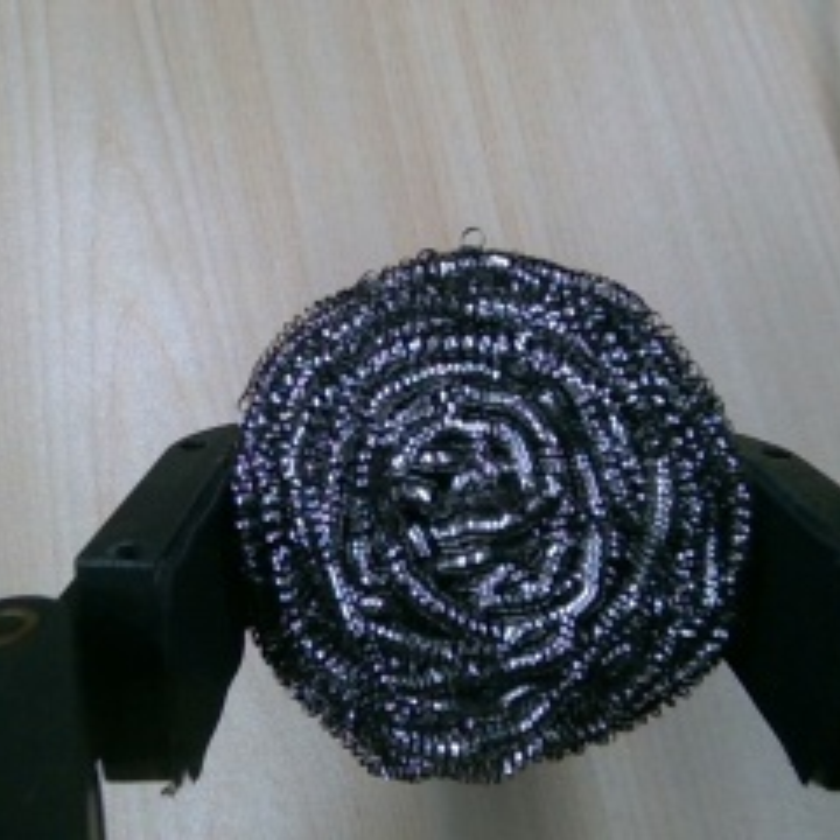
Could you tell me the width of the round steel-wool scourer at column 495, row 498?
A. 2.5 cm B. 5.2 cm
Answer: B
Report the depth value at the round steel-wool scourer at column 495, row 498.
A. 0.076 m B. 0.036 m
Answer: A
